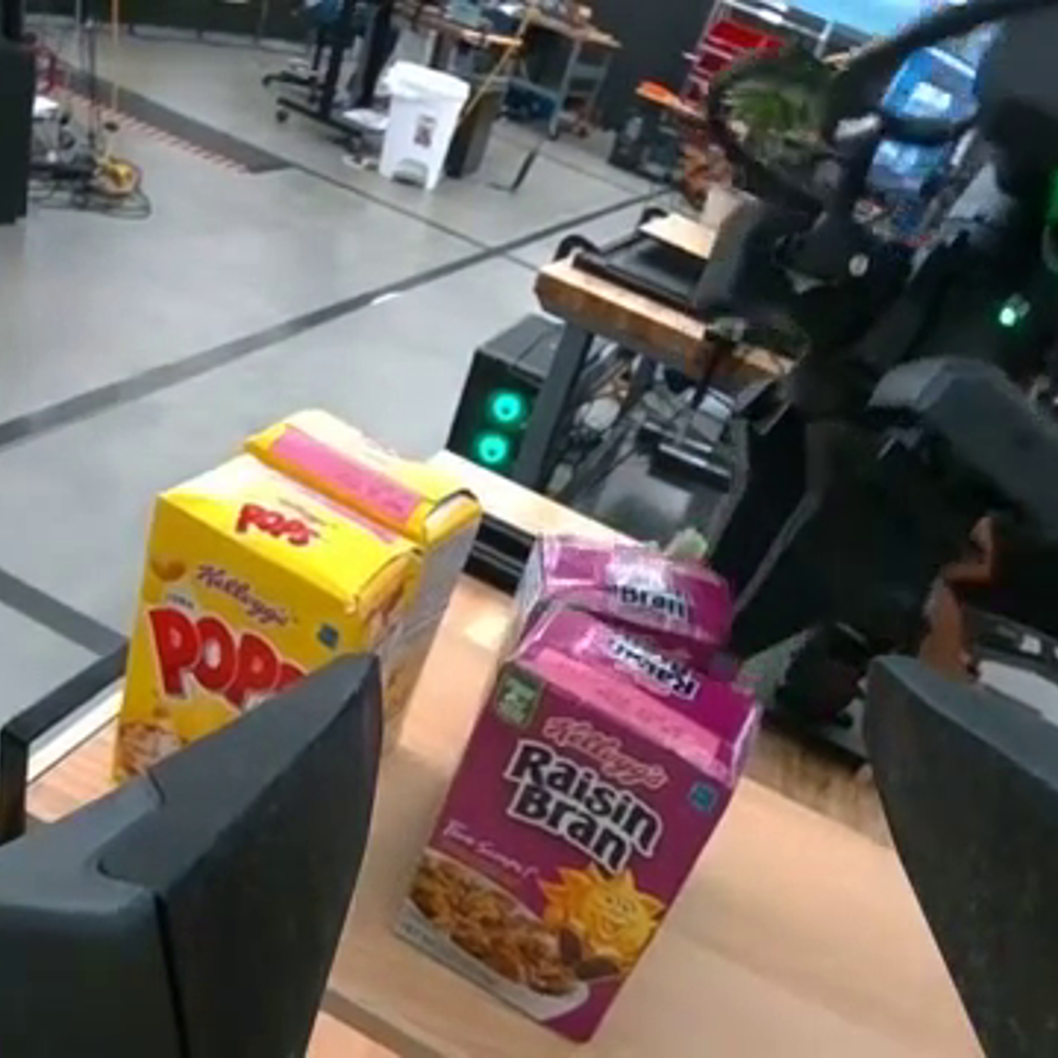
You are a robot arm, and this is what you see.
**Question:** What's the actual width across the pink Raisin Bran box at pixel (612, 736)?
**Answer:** about 0.071m

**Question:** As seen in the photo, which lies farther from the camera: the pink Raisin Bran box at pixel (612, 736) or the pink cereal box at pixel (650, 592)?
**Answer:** the pink cereal box

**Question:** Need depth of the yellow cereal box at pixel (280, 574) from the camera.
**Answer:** about 0.268m

